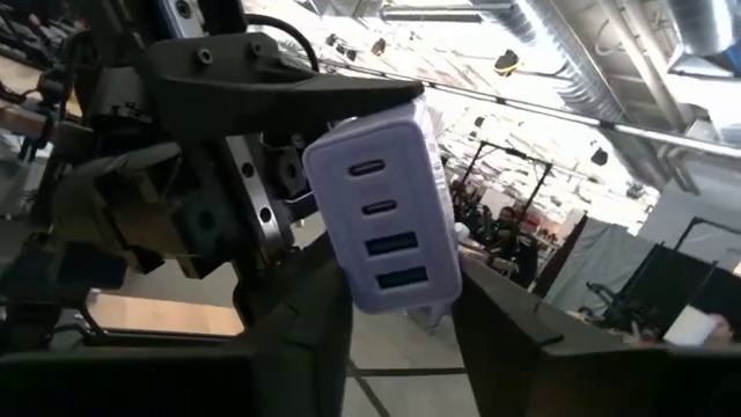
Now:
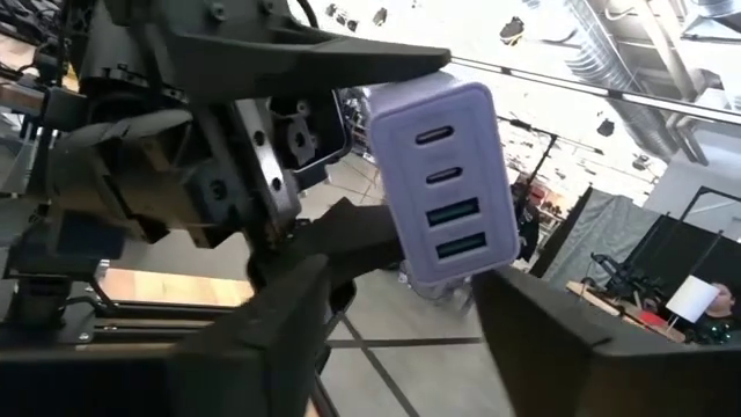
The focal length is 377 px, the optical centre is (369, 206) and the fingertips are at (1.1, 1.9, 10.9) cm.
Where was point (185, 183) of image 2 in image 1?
[172, 214]
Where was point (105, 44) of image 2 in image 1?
[116, 82]
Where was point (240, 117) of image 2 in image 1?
[229, 150]
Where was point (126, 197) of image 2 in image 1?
[122, 229]
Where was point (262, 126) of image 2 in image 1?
[250, 159]
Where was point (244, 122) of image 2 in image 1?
[233, 155]
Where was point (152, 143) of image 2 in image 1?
[143, 176]
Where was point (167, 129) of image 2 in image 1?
[157, 162]
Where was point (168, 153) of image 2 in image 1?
[157, 185]
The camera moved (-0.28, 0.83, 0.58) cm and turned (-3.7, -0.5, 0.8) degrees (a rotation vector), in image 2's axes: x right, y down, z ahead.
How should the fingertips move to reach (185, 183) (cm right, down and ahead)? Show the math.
Same point in image 1: (172, 214)
Lens distortion: small
Without the rotation = (172, 214) rotated by (3.7, 0.5, -0.8) degrees = (176, 192)
Parallax in x = 176 - 185 = -9 px, too small to triangulate
Estimated depth: about 13.7 cm
Right of the camera = (x - centre x) * depth / focal length = (185 - 369) * 13.7 / 377 = -6.7 cm
Down from the camera = (y - centre y) * depth / focal length = (183 - 206) * 13.7 / 377 = -0.8 cm
Offset = (right, down, depth) - fingertips = (-6.7, -0.8, 13.7) - (1.1, 1.9, 10.9) = (-7.8, -2.7, 2.8) cm
Between the fingers? no
